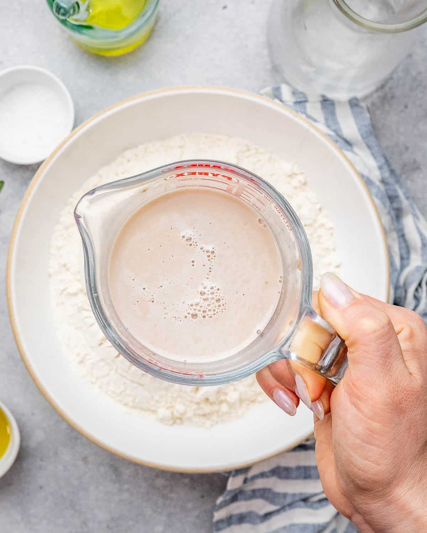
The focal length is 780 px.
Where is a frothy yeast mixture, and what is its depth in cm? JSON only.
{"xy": [195, 275], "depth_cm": 38.0}
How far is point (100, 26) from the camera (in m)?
0.440
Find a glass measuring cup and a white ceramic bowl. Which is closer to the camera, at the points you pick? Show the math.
Glass measuring cup: at (294, 295), depth ≈ 36.5 cm
White ceramic bowl: at (100, 153), depth ≈ 42.9 cm
Depths: 36.5 < 42.9
Closer to the camera: glass measuring cup
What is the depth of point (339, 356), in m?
0.332
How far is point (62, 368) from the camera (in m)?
0.428
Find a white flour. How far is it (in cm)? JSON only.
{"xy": [84, 321], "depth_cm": 42.5}
